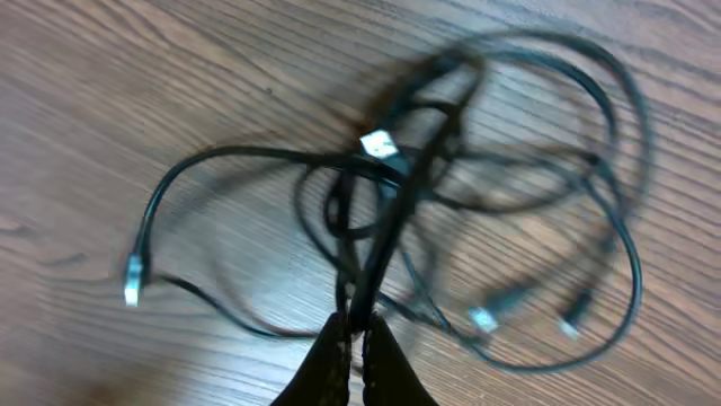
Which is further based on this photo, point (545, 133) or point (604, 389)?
point (604, 389)

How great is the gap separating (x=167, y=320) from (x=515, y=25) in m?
0.282

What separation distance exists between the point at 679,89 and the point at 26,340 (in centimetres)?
44.7

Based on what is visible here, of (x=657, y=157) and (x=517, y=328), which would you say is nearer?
(x=657, y=157)

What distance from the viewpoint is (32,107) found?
0.686 feet

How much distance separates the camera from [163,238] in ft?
0.762

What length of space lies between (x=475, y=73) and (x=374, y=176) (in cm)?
7.7

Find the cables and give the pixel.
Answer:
(389, 169)

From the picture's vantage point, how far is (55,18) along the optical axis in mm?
194

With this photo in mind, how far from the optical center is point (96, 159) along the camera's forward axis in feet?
0.714

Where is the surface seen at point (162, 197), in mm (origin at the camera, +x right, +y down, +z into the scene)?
(-122, -3, 223)

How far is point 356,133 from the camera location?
205mm

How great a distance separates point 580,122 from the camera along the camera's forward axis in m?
0.198

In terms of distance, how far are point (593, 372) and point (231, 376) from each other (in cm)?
25.6

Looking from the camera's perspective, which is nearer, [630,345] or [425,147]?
[425,147]

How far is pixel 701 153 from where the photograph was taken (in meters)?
0.200

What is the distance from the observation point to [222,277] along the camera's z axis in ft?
0.787

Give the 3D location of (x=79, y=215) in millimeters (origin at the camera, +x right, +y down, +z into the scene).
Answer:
(-179, 8, 230)
